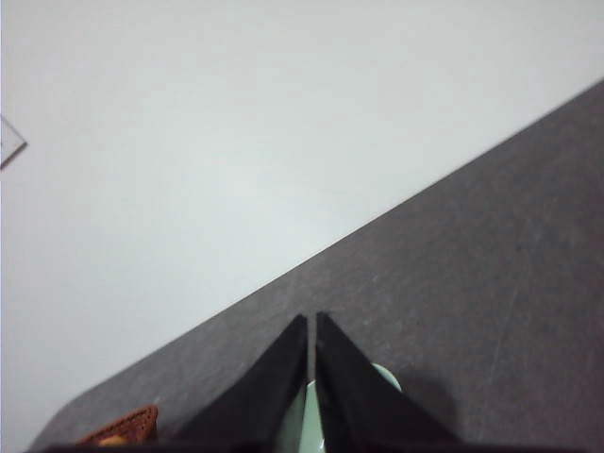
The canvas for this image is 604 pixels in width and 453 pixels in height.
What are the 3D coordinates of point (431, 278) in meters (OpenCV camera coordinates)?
(0.144, 0.063, 0.506)

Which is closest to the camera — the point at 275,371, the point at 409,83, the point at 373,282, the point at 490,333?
the point at 275,371

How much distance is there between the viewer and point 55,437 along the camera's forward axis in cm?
86.3

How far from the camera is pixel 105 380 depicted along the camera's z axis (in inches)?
37.95

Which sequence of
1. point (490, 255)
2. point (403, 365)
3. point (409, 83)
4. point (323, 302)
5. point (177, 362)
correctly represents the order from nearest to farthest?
point (403, 365), point (490, 255), point (323, 302), point (409, 83), point (177, 362)

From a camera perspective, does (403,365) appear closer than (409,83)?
Yes

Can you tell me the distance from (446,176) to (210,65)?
427 mm

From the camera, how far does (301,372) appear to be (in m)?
0.098

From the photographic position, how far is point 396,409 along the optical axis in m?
0.076

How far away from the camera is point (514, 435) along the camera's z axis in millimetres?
296

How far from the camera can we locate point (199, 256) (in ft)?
2.710

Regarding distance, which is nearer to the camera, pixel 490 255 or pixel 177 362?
pixel 490 255

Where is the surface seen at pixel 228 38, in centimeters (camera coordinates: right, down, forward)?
(-12.6, -29.1, 66.6)

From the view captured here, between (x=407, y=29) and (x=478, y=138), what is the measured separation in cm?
20.3

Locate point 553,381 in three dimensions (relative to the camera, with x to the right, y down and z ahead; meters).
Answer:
(0.176, 0.113, 0.310)

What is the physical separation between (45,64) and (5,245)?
38.3 centimetres

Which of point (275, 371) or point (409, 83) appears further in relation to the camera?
point (409, 83)

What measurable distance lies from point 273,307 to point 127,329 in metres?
0.388

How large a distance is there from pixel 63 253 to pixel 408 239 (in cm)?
67.4

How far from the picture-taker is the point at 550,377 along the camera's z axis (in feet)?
1.030

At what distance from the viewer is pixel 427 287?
0.497 metres

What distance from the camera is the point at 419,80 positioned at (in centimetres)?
66.4

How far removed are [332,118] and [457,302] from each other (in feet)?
1.242
